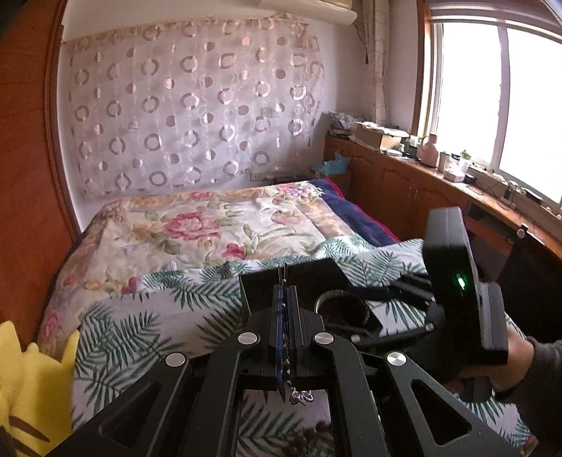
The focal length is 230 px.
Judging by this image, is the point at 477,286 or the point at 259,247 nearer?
the point at 477,286

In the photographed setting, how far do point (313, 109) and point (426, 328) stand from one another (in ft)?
7.132

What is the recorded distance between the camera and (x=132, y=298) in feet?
0.939

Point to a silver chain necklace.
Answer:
[300, 396]

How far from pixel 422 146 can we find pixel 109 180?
2527mm

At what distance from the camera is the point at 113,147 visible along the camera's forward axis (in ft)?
4.795

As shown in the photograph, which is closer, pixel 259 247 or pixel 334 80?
pixel 259 247

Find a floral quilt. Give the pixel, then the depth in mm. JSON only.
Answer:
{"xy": [209, 226], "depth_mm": 1011}

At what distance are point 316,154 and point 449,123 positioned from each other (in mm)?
1328

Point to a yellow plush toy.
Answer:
(25, 389)

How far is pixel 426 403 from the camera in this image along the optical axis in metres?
0.044

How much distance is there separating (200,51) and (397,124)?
1.809 meters

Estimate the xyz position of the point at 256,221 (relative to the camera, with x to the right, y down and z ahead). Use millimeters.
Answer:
(-115, -31, 1075)

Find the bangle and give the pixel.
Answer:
(342, 306)

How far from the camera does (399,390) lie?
4.8 cm

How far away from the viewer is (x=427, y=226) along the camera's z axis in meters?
0.128

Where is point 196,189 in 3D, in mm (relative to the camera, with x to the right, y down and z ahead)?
(-755, -346, 1950)

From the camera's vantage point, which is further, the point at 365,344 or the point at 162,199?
the point at 162,199

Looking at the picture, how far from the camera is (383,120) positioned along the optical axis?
183.5 centimetres

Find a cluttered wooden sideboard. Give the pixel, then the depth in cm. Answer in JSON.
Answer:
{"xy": [416, 174], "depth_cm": 130.8}

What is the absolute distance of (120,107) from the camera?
4.358 ft

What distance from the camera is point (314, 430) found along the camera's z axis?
0.513ft
